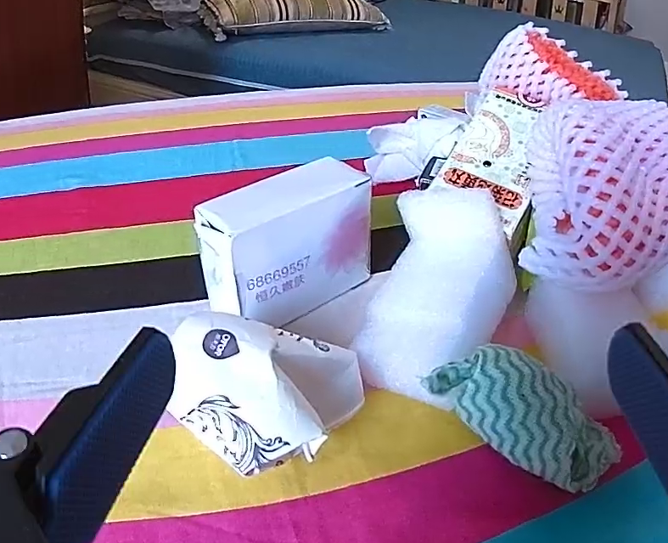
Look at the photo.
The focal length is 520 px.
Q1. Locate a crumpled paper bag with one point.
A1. (259,404)

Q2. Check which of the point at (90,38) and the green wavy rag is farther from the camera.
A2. the point at (90,38)

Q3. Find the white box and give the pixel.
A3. (293,246)

